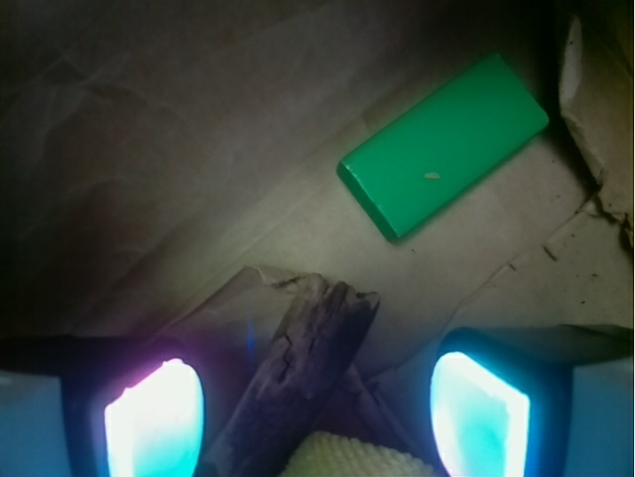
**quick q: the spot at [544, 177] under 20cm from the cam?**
Yep

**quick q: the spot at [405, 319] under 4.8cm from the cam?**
Nope

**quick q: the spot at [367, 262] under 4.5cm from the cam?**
Nope

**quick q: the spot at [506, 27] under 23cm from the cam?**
Yep

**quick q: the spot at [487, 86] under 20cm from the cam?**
Yep

